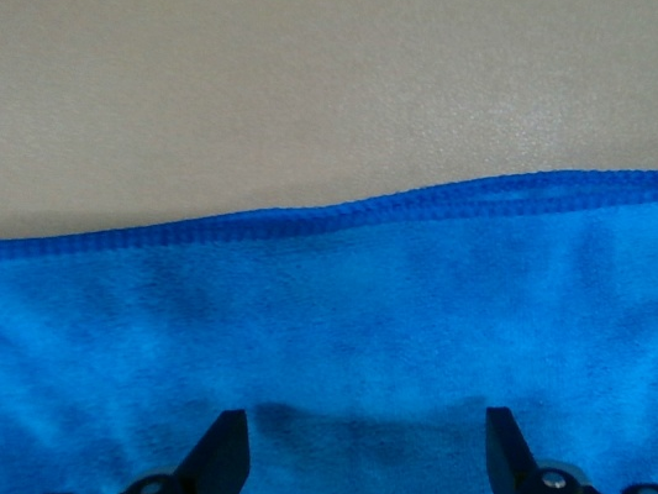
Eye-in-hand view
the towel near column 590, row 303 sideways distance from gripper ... right by 0.07 m
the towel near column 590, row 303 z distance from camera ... 0.15 m
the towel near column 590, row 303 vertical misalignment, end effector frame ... up by 0.04 m
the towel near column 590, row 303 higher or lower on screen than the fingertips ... higher
